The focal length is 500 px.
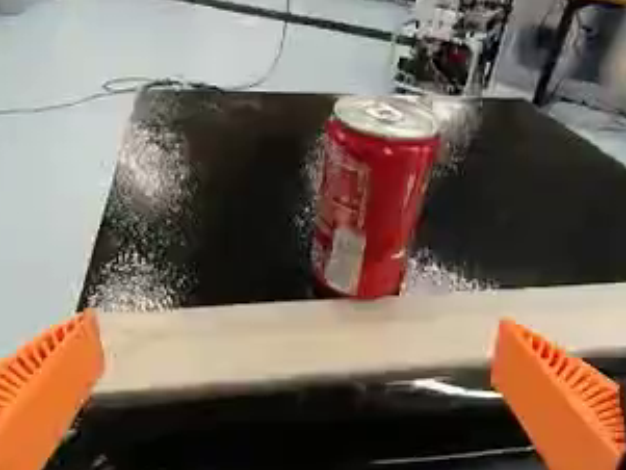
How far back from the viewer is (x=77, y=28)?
351.2 centimetres

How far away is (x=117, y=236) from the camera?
34.9 centimetres

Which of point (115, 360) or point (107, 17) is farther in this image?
point (107, 17)

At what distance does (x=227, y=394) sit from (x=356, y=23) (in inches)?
185.76

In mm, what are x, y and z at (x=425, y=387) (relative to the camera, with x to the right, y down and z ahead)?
(58, 79, 264)

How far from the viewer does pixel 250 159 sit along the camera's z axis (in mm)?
454

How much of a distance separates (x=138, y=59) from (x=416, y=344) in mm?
3242

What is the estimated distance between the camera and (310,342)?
0.273m

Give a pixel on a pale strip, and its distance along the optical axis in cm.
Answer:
[429, 337], 28.3 cm

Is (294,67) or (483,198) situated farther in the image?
(294,67)

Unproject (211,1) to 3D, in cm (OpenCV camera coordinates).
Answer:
(-99.2, -225.8, 471.3)

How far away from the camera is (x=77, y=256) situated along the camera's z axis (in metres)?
1.493

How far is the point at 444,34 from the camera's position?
282.3 cm

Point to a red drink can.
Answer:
(375,204)

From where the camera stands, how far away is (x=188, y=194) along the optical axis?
1.307 ft

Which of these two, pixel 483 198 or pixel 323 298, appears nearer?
pixel 323 298

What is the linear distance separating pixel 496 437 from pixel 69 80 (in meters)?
2.945

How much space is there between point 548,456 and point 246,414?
142 mm

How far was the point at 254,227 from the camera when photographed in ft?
1.216
